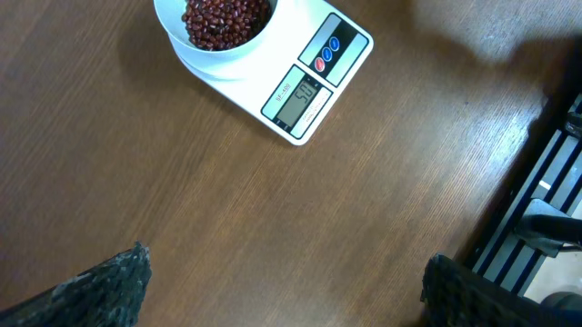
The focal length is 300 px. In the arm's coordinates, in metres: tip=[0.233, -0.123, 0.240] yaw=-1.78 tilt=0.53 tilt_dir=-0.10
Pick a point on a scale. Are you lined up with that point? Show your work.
Scale: at (285, 80)
Spot straight below the gripper: (304, 207)
Gap right in the picture ≈ -0.020 m
Gap up in the picture ≈ 0.143 m
Picture right, in the arm's axes = (cos(yaw), sin(yaw)) = (cos(-1.78), sin(-1.78)) = (-0.208, -0.978)
Picture up, in the arm's axes = (-sin(yaw), cos(yaw)) = (0.978, -0.208)
Move = gap right × picture right + gap up × picture up = -0.020 × (-0.208, -0.978) + 0.143 × (0.978, -0.208) = (0.144, -0.010) m
Target = tip + move = (0.233, -0.123) + (0.144, -0.010) = (0.377, -0.133) m
Distance to move = √(0.144² + (-0.010)²) = 0.144 m
Lined up (within 0.02 m)? 0.144 ≥ 0.02, so no
